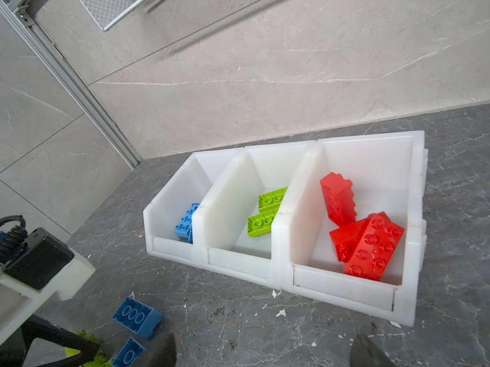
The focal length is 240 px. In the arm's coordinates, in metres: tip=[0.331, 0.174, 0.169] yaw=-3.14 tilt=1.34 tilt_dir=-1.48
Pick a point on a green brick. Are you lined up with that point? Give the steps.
Green brick: pixel (269, 200)
Where the gripper would land, going straight down: below the picture
Gap right in the picture ≈ -0.036 m
Gap up in the picture ≈ 0.252 m
Picture right, in the arm's axes = (cos(yaw), sin(yaw)) = (cos(-3.14), sin(-3.14)) = (-1.000, -0.002)
Picture up, in the arm's axes = (-sin(yaw), cos(yaw)) = (0.002, -1.000)
Move = gap right × picture right + gap up × picture up = -0.036 × (-1.000, -0.002) + 0.252 × (0.002, -1.000) = (0.037, -0.252) m
Goal = tip + move = (0.331, 0.174) + (0.037, -0.252) = (0.368, -0.078) m
Distance to move = √(0.037² + (-0.252)²) = 0.255 m
Lined up (within 0.02 m)? 0.255 ≥ 0.02, so no
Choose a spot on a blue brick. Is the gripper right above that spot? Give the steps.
Blue brick: pixel (135, 315)
Where the gripper would land, going straight down: below the picture
Gap right in the picture ≈ -0.228 m
Gap up in the picture ≈ 0.115 m
Picture right, in the arm's axes = (cos(yaw), sin(yaw)) = (cos(-3.14), sin(-3.14)) = (-1.000, -0.002)
Picture up, in the arm's axes = (-sin(yaw), cos(yaw)) = (0.002, -1.000)
Move = gap right × picture right + gap up × picture up = -0.228 × (-1.000, -0.002) + 0.115 × (0.002, -1.000) = (0.228, -0.115) m
Goal = tip + move = (0.331, 0.174) + (0.228, -0.115) = (0.559, 0.059) m
Distance to move = √(0.228² + (-0.115)²) = 0.255 m
Lined up (within 0.02 m)? 0.255 ≥ 0.02, so no
